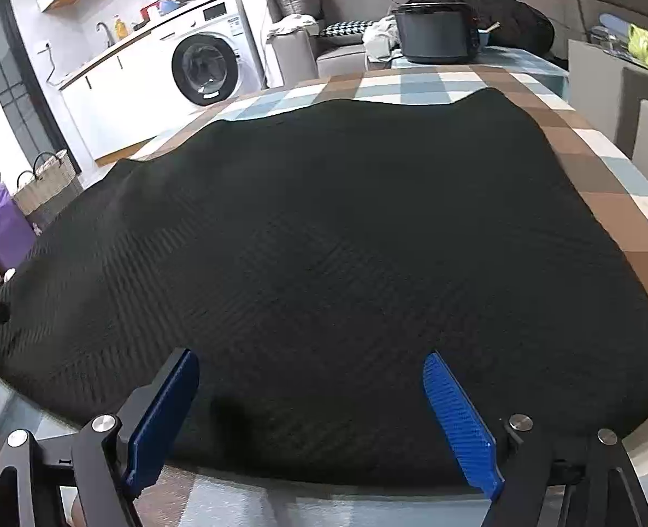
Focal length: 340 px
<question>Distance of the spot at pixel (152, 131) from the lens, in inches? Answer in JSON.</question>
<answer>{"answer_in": 92.1}</answer>
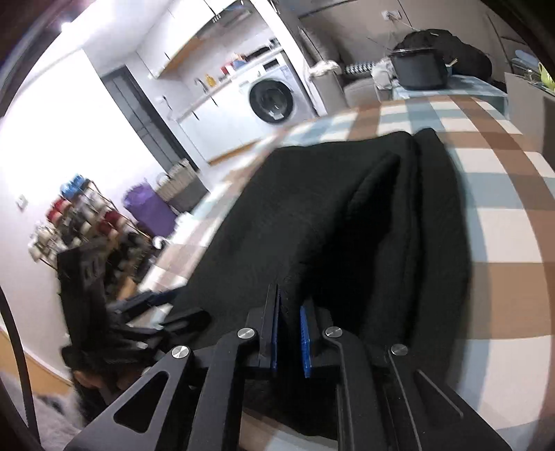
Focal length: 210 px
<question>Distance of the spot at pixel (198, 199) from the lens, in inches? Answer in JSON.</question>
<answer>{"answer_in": 68.8}</answer>
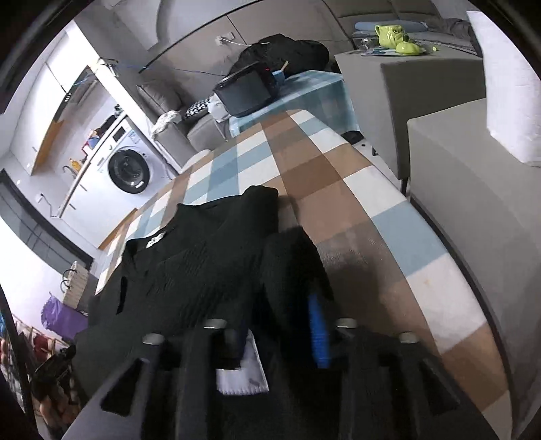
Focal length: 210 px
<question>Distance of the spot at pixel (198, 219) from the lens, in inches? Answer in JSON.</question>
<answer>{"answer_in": 12.0}</answer>
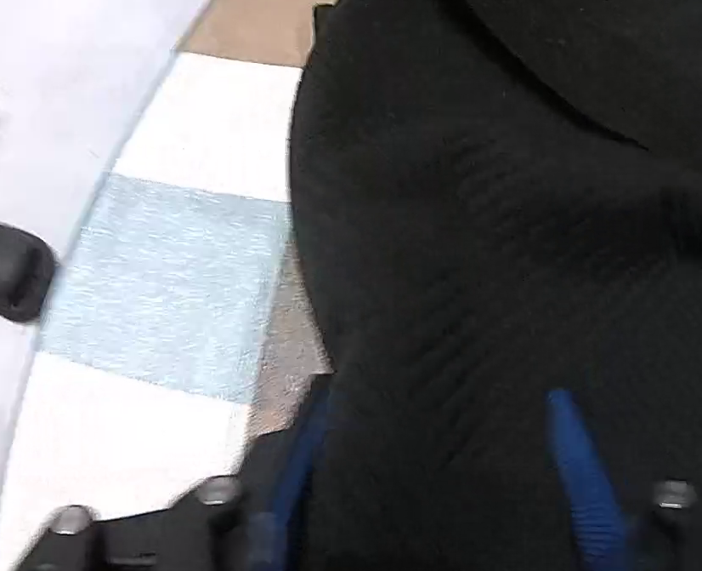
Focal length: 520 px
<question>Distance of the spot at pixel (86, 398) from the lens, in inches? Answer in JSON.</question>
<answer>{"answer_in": 5.6}</answer>
